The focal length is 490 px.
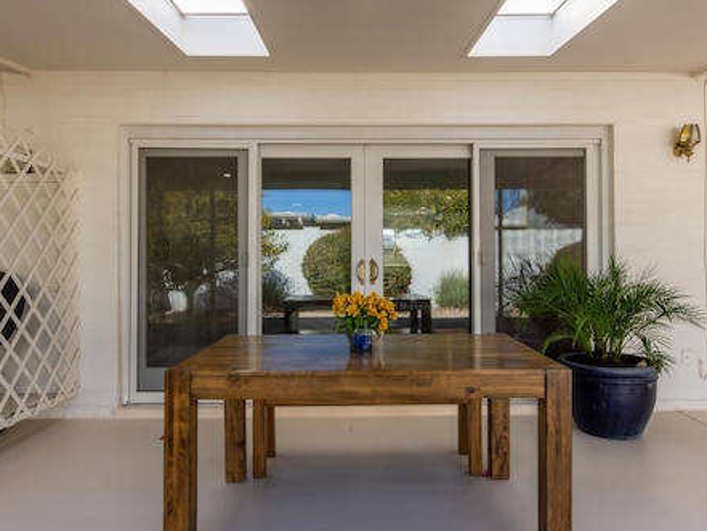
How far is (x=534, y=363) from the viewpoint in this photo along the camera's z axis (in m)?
1.67

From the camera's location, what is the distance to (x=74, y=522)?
1870mm

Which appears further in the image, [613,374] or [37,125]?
[37,125]

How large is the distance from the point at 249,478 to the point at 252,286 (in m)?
1.34

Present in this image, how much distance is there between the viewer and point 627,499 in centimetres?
202

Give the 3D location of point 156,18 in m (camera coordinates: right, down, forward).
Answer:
(-1.00, -1.25, 2.53)

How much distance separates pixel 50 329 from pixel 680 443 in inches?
144

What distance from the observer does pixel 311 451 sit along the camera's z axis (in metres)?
2.60

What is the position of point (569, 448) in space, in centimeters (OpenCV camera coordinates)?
(69, 58, 155)

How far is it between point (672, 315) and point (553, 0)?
6.62ft

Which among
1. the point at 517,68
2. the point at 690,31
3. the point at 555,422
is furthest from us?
the point at 517,68

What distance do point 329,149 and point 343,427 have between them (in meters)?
1.80

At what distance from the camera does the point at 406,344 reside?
2.10 meters

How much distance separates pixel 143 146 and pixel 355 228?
4.93ft

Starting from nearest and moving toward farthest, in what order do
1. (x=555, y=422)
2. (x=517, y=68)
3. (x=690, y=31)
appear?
(x=555, y=422), (x=690, y=31), (x=517, y=68)

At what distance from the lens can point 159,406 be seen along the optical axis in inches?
127

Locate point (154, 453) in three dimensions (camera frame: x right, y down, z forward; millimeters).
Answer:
(-1045, 988, 2573)

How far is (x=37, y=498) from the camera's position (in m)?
2.07

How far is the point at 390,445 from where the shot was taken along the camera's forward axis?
2.69m

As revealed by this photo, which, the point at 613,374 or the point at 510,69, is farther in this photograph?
the point at 510,69

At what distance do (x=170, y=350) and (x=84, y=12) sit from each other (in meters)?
2.01

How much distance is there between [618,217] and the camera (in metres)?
3.24

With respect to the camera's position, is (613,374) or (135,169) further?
(135,169)
